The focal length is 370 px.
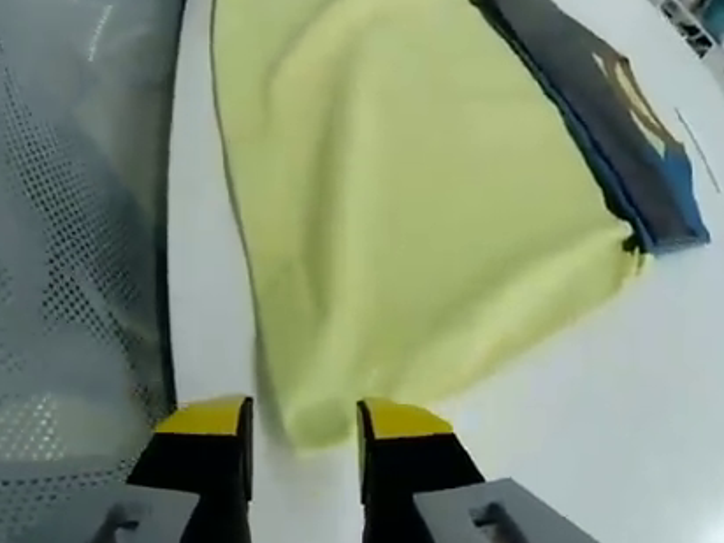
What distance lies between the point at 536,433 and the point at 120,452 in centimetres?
18.1

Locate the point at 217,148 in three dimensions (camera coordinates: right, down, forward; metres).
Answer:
(-0.073, -0.063, 0.172)

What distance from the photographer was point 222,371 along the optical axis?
0.137 m

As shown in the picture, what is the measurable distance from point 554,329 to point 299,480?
0.137 m

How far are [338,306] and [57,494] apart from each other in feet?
0.415

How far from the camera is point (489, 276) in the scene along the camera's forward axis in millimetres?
172

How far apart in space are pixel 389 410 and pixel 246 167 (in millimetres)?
129

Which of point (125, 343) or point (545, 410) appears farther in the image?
point (545, 410)

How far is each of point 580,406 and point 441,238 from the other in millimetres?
120

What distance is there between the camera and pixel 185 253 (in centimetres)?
15.0

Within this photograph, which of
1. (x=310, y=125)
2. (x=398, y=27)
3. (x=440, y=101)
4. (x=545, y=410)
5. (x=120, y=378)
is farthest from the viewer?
(x=398, y=27)

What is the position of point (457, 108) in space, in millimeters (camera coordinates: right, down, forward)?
(63, -100, 212)

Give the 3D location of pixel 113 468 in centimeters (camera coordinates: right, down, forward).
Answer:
(-8.6, 7.5, 9.9)

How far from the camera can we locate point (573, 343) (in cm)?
17.5

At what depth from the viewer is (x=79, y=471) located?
0.276 ft

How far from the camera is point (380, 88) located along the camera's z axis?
0.663ft

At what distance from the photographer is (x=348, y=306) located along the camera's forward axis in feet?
0.497

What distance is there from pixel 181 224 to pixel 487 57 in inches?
9.84

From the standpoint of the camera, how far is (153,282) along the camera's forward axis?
157 millimetres

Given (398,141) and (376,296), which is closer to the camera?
(376,296)

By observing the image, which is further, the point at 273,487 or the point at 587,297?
the point at 587,297

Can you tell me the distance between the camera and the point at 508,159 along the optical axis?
0.206 meters

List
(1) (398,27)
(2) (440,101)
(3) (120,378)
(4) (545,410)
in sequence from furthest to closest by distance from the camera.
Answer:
(1) (398,27), (2) (440,101), (4) (545,410), (3) (120,378)
